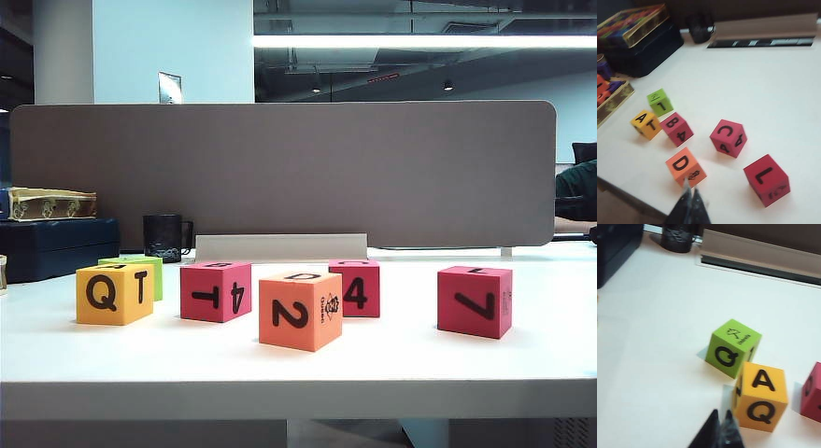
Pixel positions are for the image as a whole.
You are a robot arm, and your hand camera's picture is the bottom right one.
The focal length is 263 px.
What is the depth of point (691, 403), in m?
0.303
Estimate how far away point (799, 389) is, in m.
0.370
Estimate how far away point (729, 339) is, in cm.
33.8
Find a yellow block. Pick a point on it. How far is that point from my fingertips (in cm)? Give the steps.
Where the fingertips would meet: at (721, 420), depth: about 9.5 cm
Yellow block: at (760, 397), depth: about 27.2 cm
Forward = object depth - fingertip depth = 27.2 - 9.5 = 17.7 cm
Right of the fingertips: about 2.4 cm
Down from the fingertips: about 4.7 cm
Straight-line distance = sqrt(forward^2 + right^2 + down^2) = sqrt(17.7^2 + 2.4^2 + 4.7^2) = 18.5 cm
